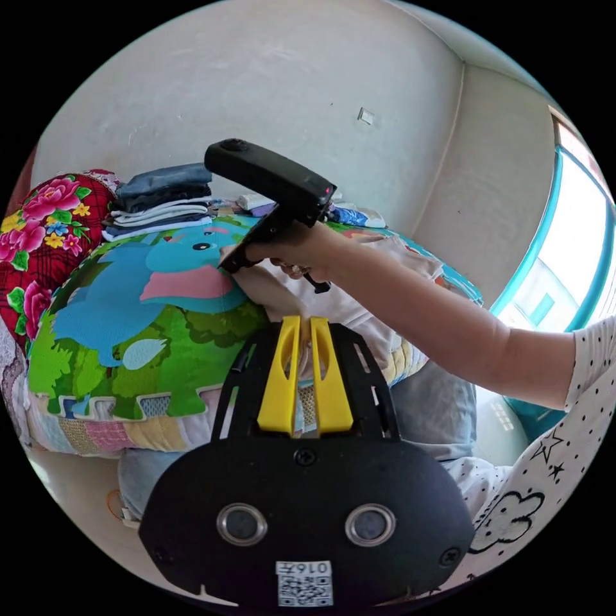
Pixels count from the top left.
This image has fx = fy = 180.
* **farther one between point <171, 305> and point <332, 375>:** point <171, 305>
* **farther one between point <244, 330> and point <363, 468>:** point <244, 330>
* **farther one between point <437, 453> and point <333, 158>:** point <333, 158>
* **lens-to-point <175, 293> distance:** 274 millimetres
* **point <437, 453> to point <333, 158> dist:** 1510 millimetres
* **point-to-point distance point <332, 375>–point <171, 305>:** 302 millimetres
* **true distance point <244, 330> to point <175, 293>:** 161 millimetres
